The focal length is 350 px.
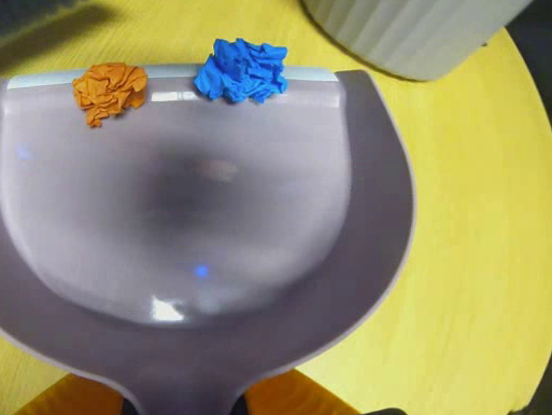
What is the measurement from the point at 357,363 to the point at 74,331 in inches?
6.53

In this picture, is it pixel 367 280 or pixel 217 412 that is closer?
pixel 217 412

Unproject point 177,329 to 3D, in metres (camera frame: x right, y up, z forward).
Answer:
(-0.038, -0.058, 0.130)

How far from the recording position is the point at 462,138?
0.270 metres

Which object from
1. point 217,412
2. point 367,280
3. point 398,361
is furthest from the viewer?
point 398,361

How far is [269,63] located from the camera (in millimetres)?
160

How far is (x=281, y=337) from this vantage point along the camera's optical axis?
0.121 m

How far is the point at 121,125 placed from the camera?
0.490 feet

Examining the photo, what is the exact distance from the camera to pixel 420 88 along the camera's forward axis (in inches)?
10.84

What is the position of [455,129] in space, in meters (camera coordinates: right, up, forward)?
(0.164, 0.072, 0.271)

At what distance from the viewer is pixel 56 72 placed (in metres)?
0.137

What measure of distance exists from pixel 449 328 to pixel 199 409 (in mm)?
198

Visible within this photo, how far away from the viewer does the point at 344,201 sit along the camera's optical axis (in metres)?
0.169

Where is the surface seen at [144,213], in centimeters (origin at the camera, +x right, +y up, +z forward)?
(-5.8, -0.4, 14.5)

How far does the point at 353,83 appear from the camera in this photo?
0.178 meters

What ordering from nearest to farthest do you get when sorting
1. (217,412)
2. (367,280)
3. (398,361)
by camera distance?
(217,412) < (367,280) < (398,361)

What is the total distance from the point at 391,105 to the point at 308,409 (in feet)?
0.813

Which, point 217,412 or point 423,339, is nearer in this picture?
point 217,412

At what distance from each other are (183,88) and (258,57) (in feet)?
0.138

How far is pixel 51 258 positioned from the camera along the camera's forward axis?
0.414 feet

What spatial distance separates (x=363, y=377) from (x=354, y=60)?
269 millimetres

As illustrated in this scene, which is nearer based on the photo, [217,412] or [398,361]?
[217,412]

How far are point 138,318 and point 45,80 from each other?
0.460 ft
